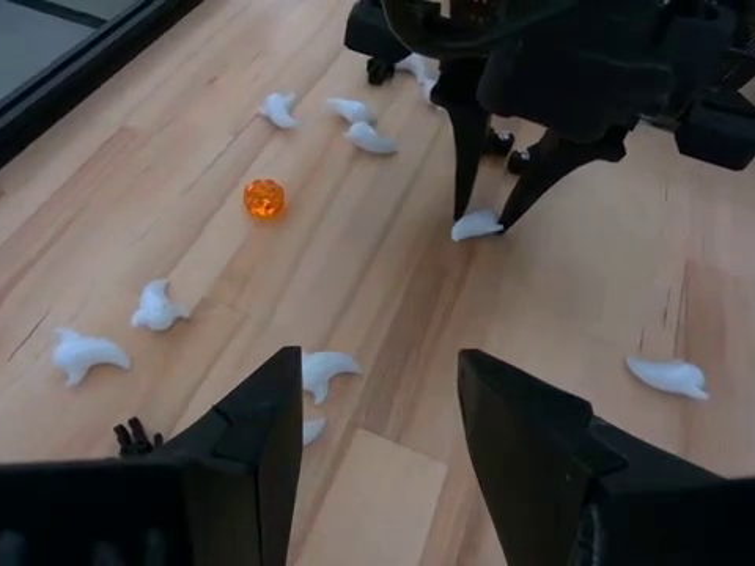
If the photo is cropped starting at the lower edge, would the orange ball be removed before the white ghost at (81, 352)? No.
After rotating the image 180 degrees, would the white ghost be shown lower than the orange ball? No.
After releasing the orange ball, which way in the camera image should the wrist move to get to the white ghost, right or left? Left.
If this image had been mistakenly mirrored left-to-right, on which side of the orange ball would the white ghost appear, right or left? Right.
